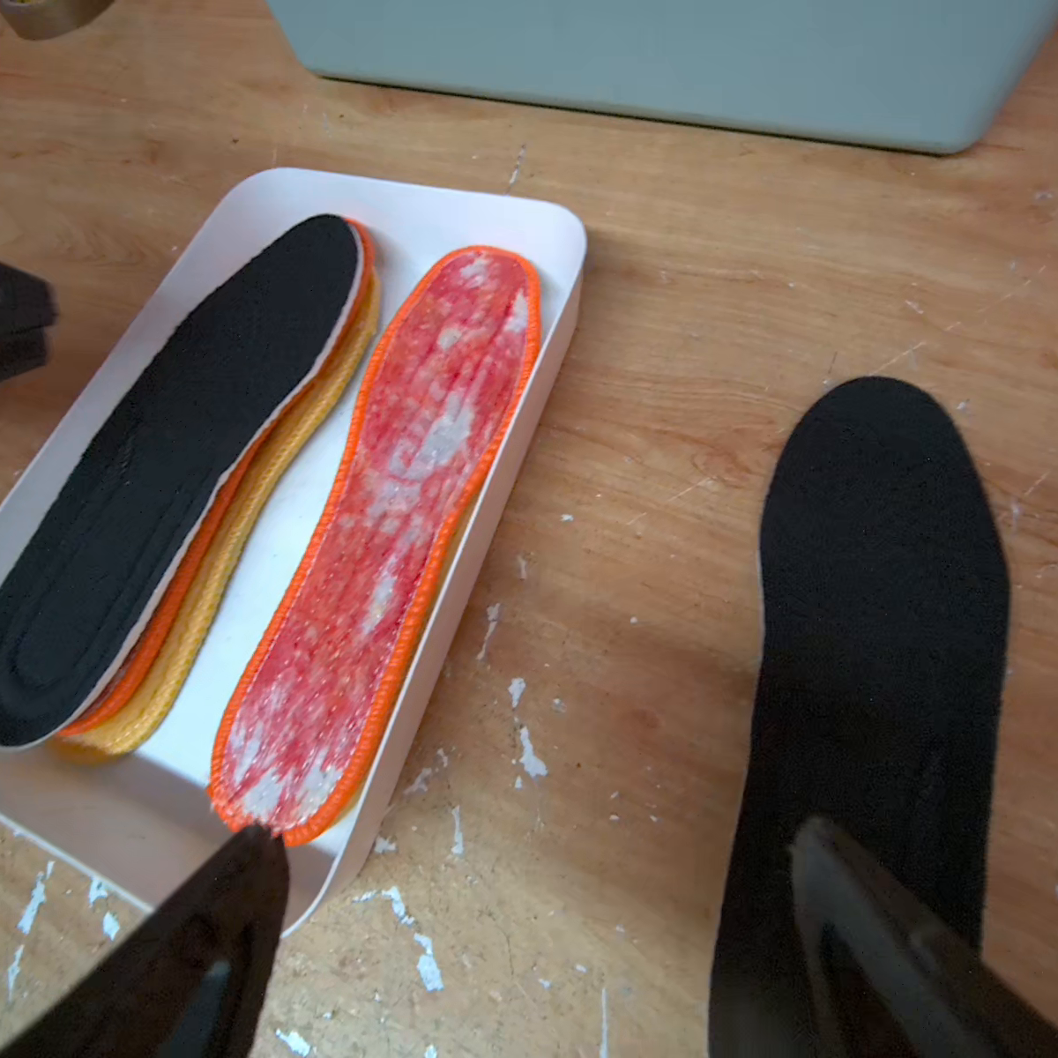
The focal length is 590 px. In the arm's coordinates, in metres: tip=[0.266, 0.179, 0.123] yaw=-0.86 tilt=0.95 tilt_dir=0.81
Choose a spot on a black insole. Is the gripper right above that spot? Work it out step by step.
Black insole: at (68, 607)
Going straight down, the gripper lands at: (584, 851)
Error right in the picture: about -0.191 m
Error up in the picture: about 0.075 m
Picture right, in the arm's axes = (cos(yaw), sin(yaw)) = (cos(-0.86), sin(-0.86)) = (0.652, -0.758)
Picture up, in the arm's axes = (-sin(yaw), cos(yaw)) = (0.758, 0.652)
Move = error right * picture right + error up * picture up = -0.191 * (0.652, -0.758) + 0.075 * (0.758, 0.652) = (-0.068, 0.194) m
New position = tip + move = (0.266, 0.179) + (-0.068, 0.194) = (0.198, 0.373) m
Distance to move = sqrt((-0.068)^2 + 0.194^2) = 0.206 m
Lined up (within 0.02 m)? 0.206 >= 0.02, so no
